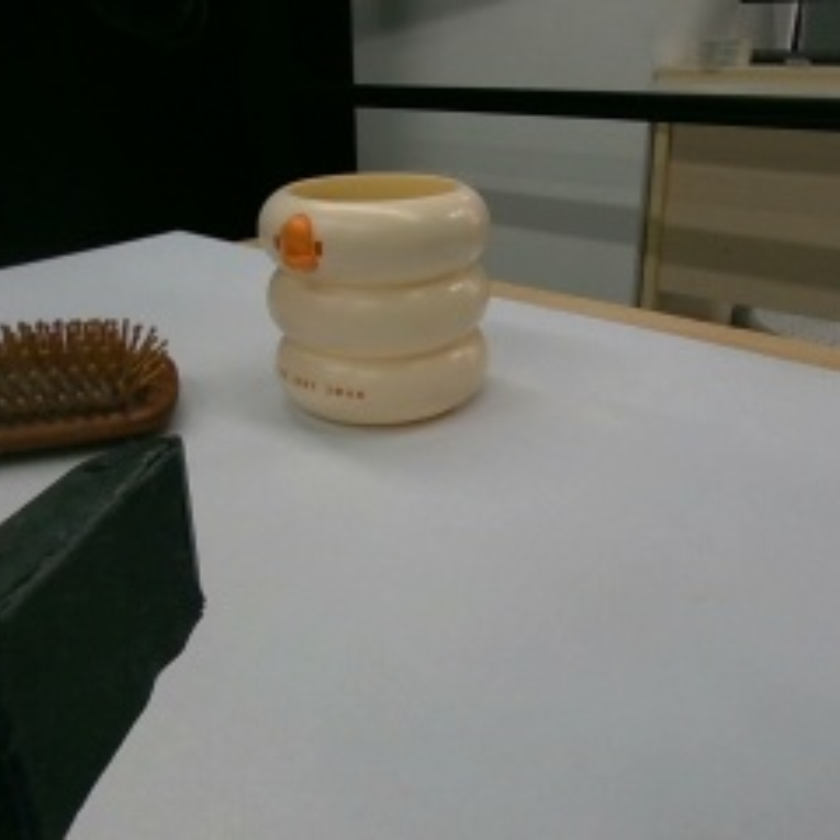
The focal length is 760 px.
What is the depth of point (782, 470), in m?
0.314
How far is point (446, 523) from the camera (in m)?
0.283
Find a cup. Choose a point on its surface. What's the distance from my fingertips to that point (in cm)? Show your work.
Where the fingertips would meet: pixel (526, 477), depth ≈ 11.2 cm
Cup: pixel (376, 299), depth ≈ 32.1 cm
Forward = object depth − fingertip depth = 32.1 − 11.2 = 20.9 cm
Right of the fingertips ≈ -4.7 cm
Down from the fingertips ≈ -6.0 cm
Total distance = √(forward² + right² + down²) = √(20.9² + (-4.7)² + (-6.0)²) = 22.2 cm
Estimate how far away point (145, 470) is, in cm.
8.4
